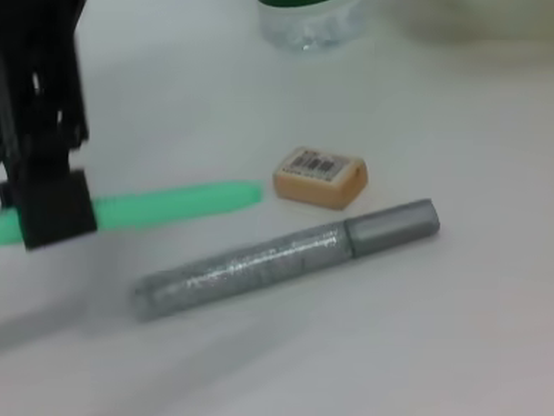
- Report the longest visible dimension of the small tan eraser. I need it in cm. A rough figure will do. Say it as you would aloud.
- four centimetres
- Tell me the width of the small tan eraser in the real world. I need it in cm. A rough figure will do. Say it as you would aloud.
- two centimetres
